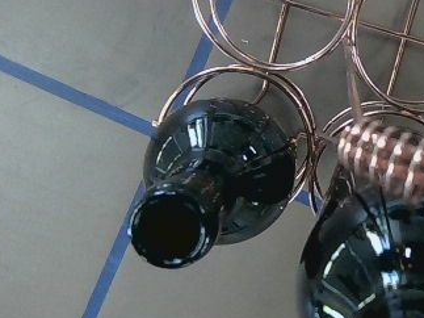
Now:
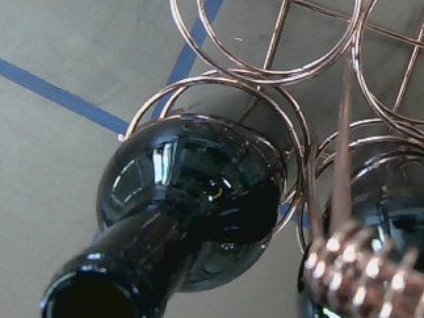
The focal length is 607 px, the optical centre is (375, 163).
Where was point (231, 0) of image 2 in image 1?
[237, 7]
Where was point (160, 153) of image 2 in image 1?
[193, 127]
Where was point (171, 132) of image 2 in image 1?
[200, 109]
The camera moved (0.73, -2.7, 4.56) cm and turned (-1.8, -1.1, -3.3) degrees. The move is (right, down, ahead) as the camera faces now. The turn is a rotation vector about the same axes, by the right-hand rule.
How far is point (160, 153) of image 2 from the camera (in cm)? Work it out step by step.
Match in image 1: (193, 127)
Lens distortion: small
With the camera's turn undone = (193, 127) rotated by (1.8, 1.1, 3.3) degrees = (208, 98)
Disparity in y = 98 - 153 = -55 px
Pixels from centre = 98 - 163 = -65 px
Depth = (focal length · move down - pixels from centre · move ahead) / disparity = (607 · (-2.7) - (-65) · 4.56) / (-55) = (-1638.9 - (-296.4)) / (-55) = -1342.5 / (-55) = 24.4 cm
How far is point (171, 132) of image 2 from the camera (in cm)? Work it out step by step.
Match in image 1: (200, 109)
Lens distortion: small
With the camera's turn undone = (200, 109) rotated by (1.8, 1.1, 3.3) degrees = (216, 80)
Disparity in y = 80 - 132 = -52 px
Pixels from centre = 80 - 163 = -83 px
Depth = (focal length · move down - pixels from centre · move ahead) / disparity = (607 · (-2.7) - (-83) · 4.56) / (-52) = (-1638.9 - (-378.48)) / (-52) = -1260.42 / (-52) = 24.2 cm
